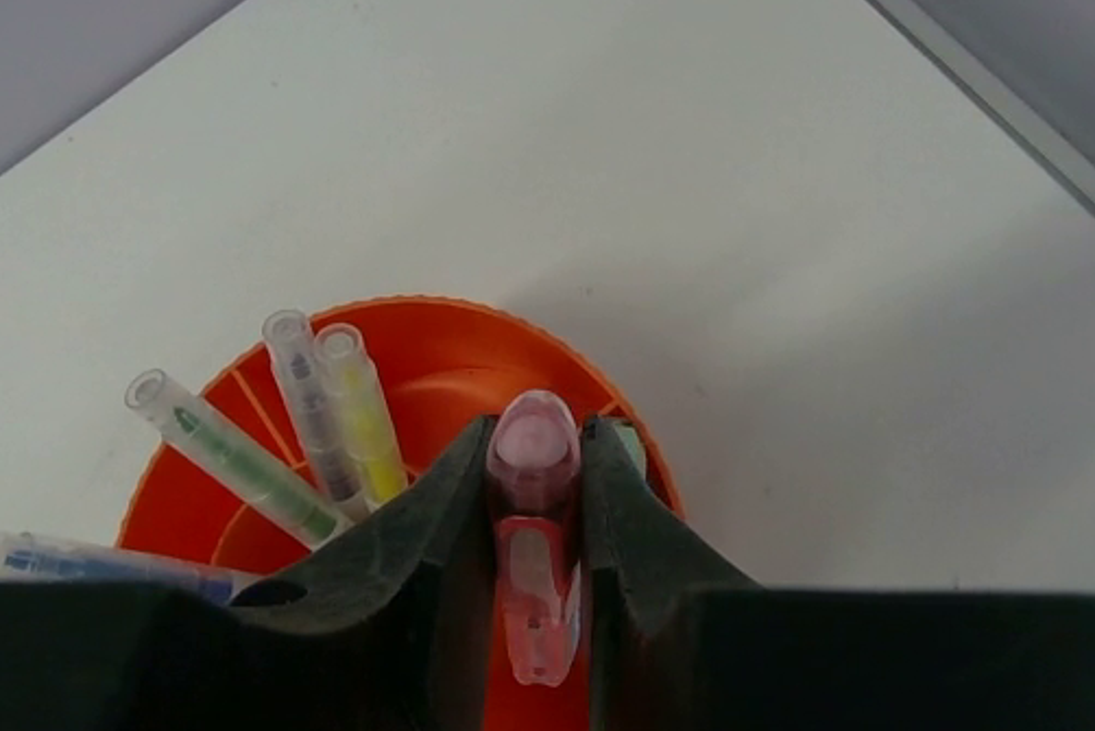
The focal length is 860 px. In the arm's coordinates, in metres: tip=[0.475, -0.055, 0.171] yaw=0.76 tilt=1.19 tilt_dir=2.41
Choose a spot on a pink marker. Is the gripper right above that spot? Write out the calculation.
Pink marker: at (533, 454)
Where the gripper would land: (649, 522)
Gap right in the image ≈ 0.007 m (measured in the arm's xy plane; from this camera angle, the point appears left of the landing spot)
Gap up in the image ≈ -0.008 m (measured in the arm's xy plane; from this camera angle, the point appears above the landing spot)
Image right, in the arm's axes = (cos(yaw), sin(yaw)) = (cos(0.76), sin(0.76)) = (0.725, 0.689)
Image up, in the arm's axes = (-sin(yaw), cos(yaw)) = (-0.689, 0.725)
Move = gap right * image right + gap up * image up = 0.007 * (0.725, 0.689) + (-0.008) * (-0.689, 0.725) = (0.011, -0.001) m
Goal = tip + move = (0.475, -0.055) + (0.011, -0.001) = (0.486, -0.056) m
Length of the move = sqrt(0.011^2 + (-0.001)^2) = 0.011 m
Lined up (within 0.02 m)? 0.011 < 0.02, so yes
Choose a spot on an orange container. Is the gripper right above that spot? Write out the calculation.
Orange container: at (454, 358)
Where the gripper would land: (649, 522)
Gap right in the image ≈ -0.051 m
Gap up in the image ≈ 0.044 m
Image right, in the arm's axes = (cos(yaw), sin(yaw)) = (cos(0.76), sin(0.76)) = (0.725, 0.689)
Image up, in the arm's axes = (-sin(yaw), cos(yaw)) = (-0.689, 0.725)
Move = gap right * image right + gap up * image up = -0.051 * (0.725, 0.689) + 0.044 * (-0.689, 0.725) = (-0.067, -0.003) m
Goal = tip + move = (0.475, -0.055) + (-0.067, -0.003) = (0.408, -0.058) m
Length of the move = sqrt((-0.067)^2 + (-0.003)^2) = 0.067 m
Lined up (within 0.02 m)? 0.067 >= 0.02, so no
